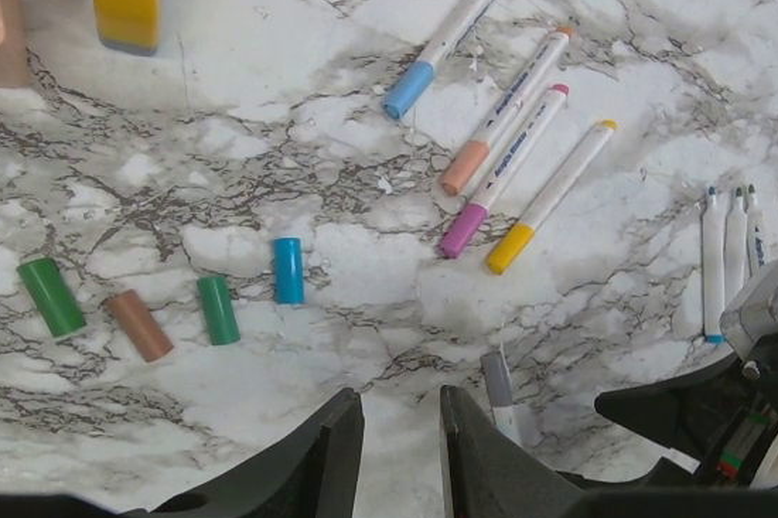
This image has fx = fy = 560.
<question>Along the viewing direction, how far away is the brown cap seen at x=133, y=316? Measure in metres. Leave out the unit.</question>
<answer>0.226</answer>
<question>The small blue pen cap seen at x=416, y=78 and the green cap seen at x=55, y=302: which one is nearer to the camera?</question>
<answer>green cap</answer>
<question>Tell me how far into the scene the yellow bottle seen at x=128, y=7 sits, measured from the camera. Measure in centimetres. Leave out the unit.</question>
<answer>19.4</answer>
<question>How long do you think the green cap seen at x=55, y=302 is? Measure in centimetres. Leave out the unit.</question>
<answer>3.0</answer>
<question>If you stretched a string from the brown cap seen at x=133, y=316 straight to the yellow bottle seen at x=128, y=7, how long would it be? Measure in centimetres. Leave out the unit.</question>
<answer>11.4</answer>
